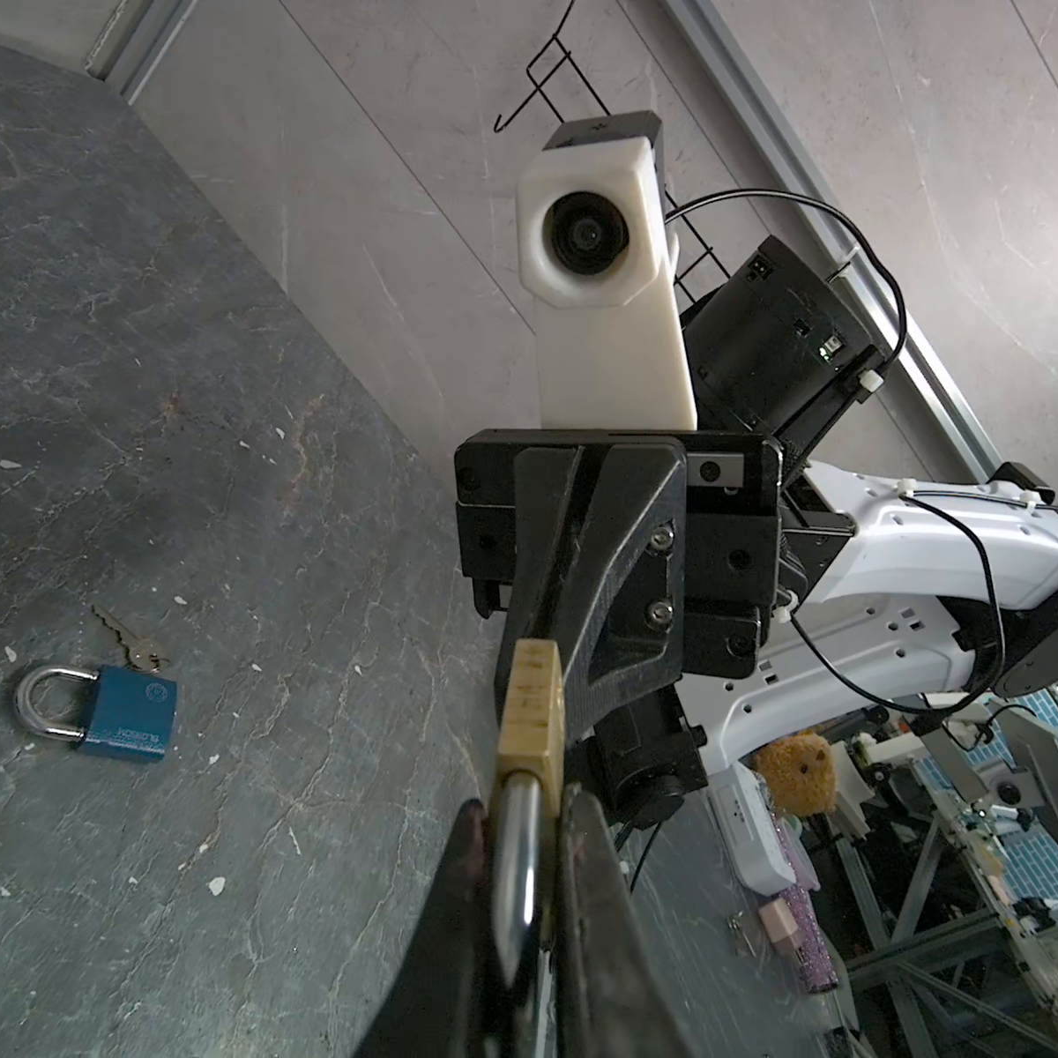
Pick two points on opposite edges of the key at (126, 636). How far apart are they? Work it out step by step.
Real size ~ 4.6 cm
Edges: (93, 603), (159, 669)
Size in pixels = sqrt((159 - 93)**2 + (669 - 603)**2) = 93 px
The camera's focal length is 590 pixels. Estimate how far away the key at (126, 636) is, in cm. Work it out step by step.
Distance from the camera = focal length * real size / size in pixels = 590 * 4.6 / 93 = 29.2 cm
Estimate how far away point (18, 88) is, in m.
0.48
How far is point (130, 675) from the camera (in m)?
0.28
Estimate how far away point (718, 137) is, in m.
0.59
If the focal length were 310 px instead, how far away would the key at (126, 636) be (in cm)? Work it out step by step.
Distance from the camera = focal length * real size / size in pixels = 310 * 4.6 / 93 = 15.3 cm
